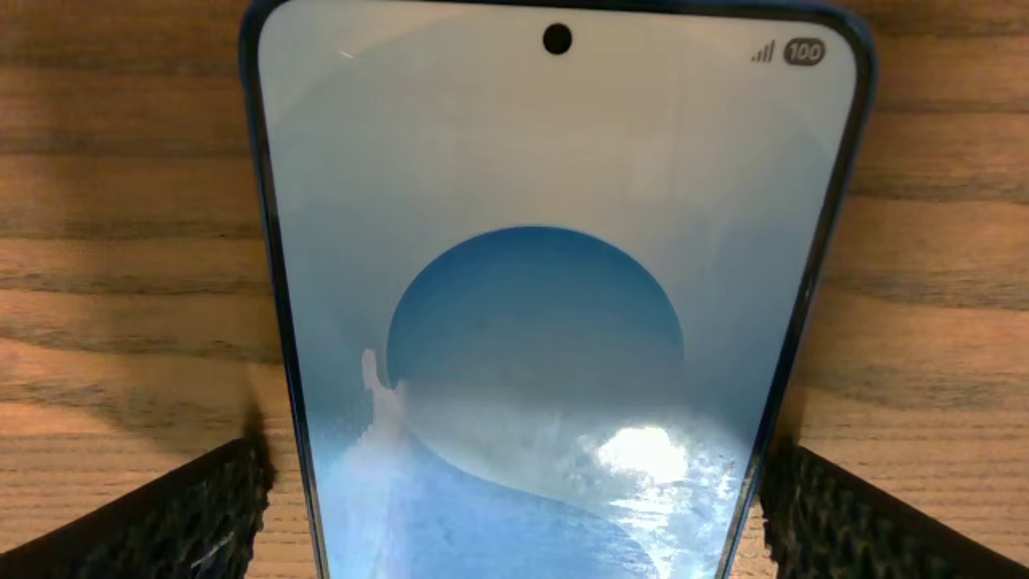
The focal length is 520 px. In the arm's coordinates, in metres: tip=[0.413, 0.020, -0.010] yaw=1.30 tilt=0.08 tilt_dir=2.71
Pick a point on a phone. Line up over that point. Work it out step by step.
Phone: at (552, 169)
Going straight down, the gripper lands at: (513, 474)
Error right in the picture ≈ 0.004 m
Error up in the picture ≈ 0.056 m
Picture right, in the arm's axes = (cos(yaw), sin(yaw)) = (cos(1.30), sin(1.30)) = (0.267, 0.964)
Picture up, in the arm's axes = (-sin(yaw), cos(yaw)) = (-0.964, 0.267)
Move = error right · picture right + error up · picture up = 0.004 · (0.267, 0.964) + 0.056 · (-0.964, 0.267) = (-0.053, 0.019) m
New position = tip + move = (0.413, 0.020) + (-0.053, 0.019) = (0.360, 0.039) m
Distance to move = √((-0.053)² + 0.019²) = 0.056 m
Lined up before moving (within 0.02 m)? 0.056 ≥ 0.02, so no
